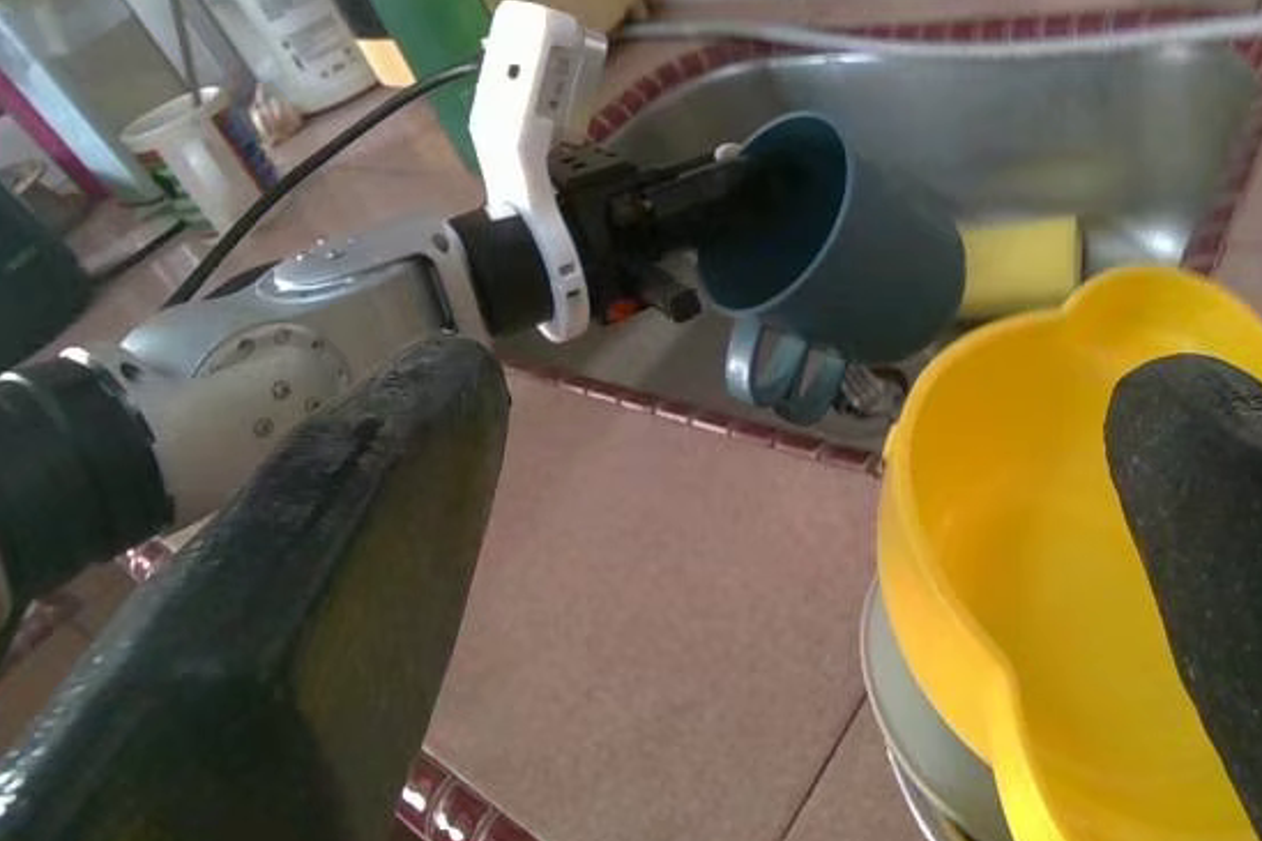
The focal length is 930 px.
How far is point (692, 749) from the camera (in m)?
0.250
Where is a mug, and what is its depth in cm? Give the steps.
Position in the image: (844, 270)
Edge pixels: (727, 384), (891, 176)
Span in the image = √((891 − 727)² + (384 − 176)²) = 265 px
Actual span ≈ 9.7 cm
Depth = focal length × actual span / span in the image = 930 × 9.7 / 265 = 34.0 cm
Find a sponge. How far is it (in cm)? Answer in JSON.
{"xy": [1023, 266], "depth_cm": 57.4}
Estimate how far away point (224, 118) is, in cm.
67.4
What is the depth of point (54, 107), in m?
0.789
